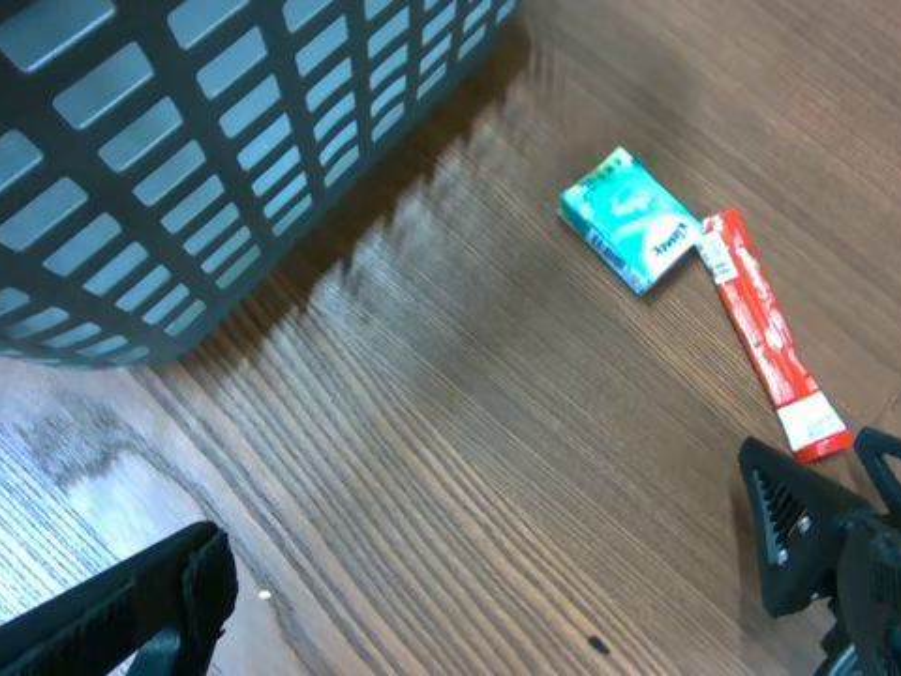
<question>The teal packet at (622,213) stays put; if you carried the red stick packet at (819,434) there, would you move it right or left across the image?
Options: left | right</question>
<answer>left</answer>
<question>Which side should the gripper move toward to increase its distance from the grey basket at (164,128)?
Options: right | left</question>
<answer>right</answer>
<question>Imagine the robot picked up the teal packet at (622,213) and placed it at the grey basket at (164,128). Would it have moved the object closer to the camera or farther from the camera?
Options: closer | farther</question>
<answer>closer</answer>
